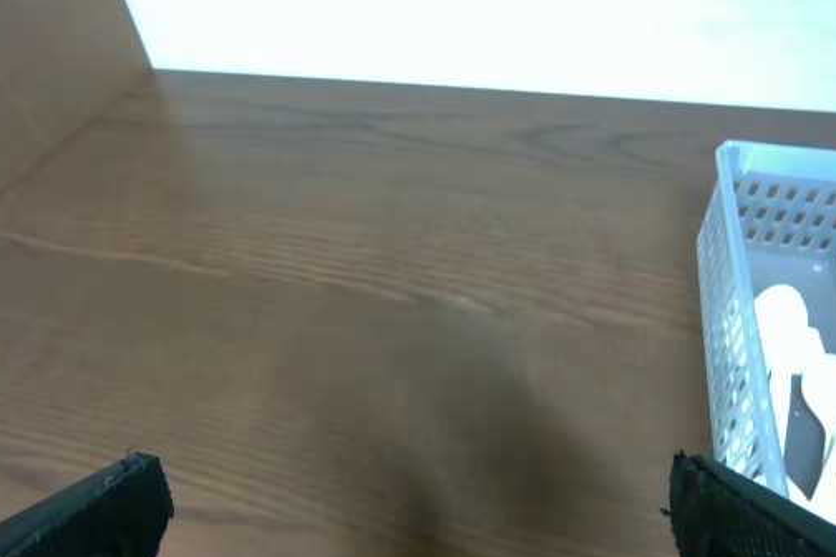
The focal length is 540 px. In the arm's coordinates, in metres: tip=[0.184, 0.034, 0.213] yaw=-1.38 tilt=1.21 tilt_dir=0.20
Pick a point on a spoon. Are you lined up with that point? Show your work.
Spoon: pixel (833, 383)
Spot straight below the gripper: below the picture
Error right in the picture ≈ 0.261 m
Error up in the picture ≈ 0.151 m
Picture right, in the arm's axes = (cos(yaw), sin(yaw)) = (cos(-1.38), sin(-1.38)) = (0.190, -0.982)
Picture up, in the arm's axes = (-sin(yaw), cos(yaw)) = (0.982, 0.190)
Move = error right * picture right + error up * picture up = 0.261 * (0.190, -0.982) + 0.151 * (0.982, 0.190) = (0.198, -0.228) m
Target = tip + move = (0.184, 0.034) + (0.198, -0.228) = (0.382, -0.194) m
Distance to move = sqrt(0.198^2 + (-0.228)^2) = 0.302 m
Lined up (within 0.02 m)? 0.302 >= 0.02, so no
